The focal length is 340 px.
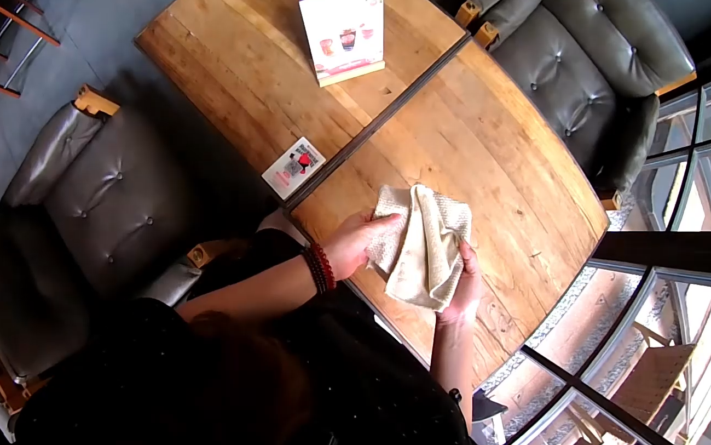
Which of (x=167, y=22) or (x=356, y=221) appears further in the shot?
(x=167, y=22)

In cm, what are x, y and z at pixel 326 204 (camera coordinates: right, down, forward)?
(-5.8, -3.6, 67.6)

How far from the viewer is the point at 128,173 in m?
0.881

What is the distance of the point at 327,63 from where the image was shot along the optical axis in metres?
0.629

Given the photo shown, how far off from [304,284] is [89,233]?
0.906 m

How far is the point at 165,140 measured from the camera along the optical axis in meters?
0.951

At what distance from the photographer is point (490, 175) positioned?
0.711m

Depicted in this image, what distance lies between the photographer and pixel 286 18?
671 millimetres

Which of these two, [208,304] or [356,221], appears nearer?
[208,304]

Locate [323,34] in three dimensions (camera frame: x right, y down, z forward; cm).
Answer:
(-4.4, -34.3, 55.0)

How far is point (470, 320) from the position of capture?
1.466ft

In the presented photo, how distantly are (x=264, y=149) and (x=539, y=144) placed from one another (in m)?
0.651

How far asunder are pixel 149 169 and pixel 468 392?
1.025 m

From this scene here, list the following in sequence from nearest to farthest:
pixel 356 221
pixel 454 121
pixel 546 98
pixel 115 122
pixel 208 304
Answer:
pixel 208 304 → pixel 356 221 → pixel 454 121 → pixel 115 122 → pixel 546 98

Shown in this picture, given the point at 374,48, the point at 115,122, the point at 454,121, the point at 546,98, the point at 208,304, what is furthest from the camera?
the point at 546,98

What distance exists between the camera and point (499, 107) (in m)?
0.720

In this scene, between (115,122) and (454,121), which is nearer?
(454,121)

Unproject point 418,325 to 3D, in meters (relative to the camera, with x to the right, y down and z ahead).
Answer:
(0.142, 0.218, 0.694)

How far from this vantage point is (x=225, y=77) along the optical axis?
660 mm

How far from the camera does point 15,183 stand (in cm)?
68.2

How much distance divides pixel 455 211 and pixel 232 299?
32.3 centimetres

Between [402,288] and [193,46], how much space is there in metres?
0.695

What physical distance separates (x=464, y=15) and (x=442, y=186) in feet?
1.703
